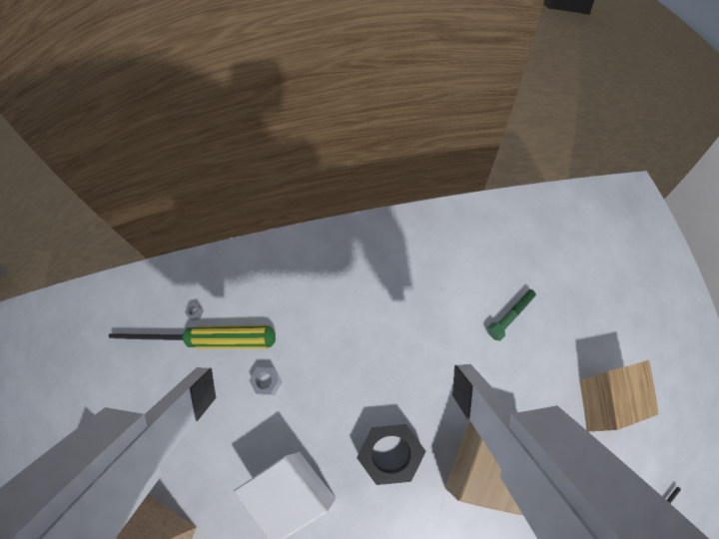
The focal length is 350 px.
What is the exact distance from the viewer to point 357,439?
0.226 meters

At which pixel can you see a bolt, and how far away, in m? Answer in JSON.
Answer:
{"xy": [510, 316], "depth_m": 0.246}

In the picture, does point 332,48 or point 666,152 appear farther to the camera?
point 666,152

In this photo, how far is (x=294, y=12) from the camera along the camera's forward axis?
38.7 cm

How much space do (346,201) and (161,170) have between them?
41.3cm

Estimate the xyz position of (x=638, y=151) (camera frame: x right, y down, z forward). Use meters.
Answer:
(1.316, -0.558, 1.245)

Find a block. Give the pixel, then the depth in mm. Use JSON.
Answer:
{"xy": [478, 476], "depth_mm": 170}

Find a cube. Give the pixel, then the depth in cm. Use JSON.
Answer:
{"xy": [285, 496], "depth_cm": 17.5}

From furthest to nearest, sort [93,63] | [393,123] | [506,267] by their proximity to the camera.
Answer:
1. [393,123]
2. [93,63]
3. [506,267]

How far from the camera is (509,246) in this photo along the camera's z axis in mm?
282

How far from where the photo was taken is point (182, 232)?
777mm

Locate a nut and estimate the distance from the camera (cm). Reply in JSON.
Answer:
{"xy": [392, 473], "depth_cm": 19.7}

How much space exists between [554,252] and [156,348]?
0.351m

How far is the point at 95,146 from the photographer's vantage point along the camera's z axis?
485mm

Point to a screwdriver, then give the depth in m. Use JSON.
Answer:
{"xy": [216, 336], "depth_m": 0.246}

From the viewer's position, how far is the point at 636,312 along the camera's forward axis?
9.71 inches

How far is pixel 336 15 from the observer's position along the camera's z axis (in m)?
0.403

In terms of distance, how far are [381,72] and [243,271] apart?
0.409 metres

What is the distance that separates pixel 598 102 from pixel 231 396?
6.543ft

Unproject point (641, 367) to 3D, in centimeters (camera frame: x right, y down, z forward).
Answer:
(20.0, 7.0, 18.9)

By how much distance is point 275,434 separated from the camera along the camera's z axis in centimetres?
23.0

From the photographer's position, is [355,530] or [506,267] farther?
[506,267]
